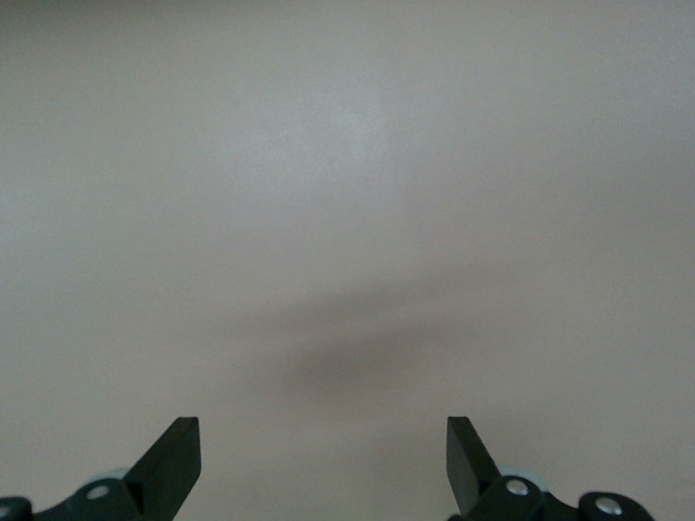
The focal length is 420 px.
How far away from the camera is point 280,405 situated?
617 millimetres

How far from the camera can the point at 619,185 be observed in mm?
578

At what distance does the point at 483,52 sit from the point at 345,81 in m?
0.186

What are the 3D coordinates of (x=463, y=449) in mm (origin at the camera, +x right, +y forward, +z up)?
(34, 126, -56)

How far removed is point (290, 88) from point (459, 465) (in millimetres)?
524

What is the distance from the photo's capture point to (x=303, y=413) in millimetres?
619

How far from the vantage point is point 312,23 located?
54.2 cm

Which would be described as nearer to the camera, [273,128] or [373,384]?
[273,128]

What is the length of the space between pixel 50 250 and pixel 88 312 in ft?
0.325

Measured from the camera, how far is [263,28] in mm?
542

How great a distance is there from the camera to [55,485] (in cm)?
62.9

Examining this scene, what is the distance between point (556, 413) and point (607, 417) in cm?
7.9

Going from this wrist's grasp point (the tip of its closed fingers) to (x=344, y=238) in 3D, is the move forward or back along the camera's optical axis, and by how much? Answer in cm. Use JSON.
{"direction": "forward", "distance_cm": 41.8}

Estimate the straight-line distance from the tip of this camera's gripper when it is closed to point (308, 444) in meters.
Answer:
0.508

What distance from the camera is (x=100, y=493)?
103mm

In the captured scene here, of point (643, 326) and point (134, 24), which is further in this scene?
point (643, 326)

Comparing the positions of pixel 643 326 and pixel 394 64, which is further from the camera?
pixel 643 326

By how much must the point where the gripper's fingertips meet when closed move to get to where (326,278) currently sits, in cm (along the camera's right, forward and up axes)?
(-2.4, 42.6, 4.4)

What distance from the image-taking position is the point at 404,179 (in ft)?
1.879

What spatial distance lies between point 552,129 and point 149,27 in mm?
548

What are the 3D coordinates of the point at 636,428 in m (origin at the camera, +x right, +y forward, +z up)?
(0.433, 0.631, -0.247)

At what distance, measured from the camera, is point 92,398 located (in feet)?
2.005

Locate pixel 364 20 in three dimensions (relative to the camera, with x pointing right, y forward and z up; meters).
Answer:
(0.018, 0.542, 0.318)

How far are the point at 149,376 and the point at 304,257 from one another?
0.940ft

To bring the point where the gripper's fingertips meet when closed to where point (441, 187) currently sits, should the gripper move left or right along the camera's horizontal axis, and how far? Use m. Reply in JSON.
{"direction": "right", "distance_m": 0.134}
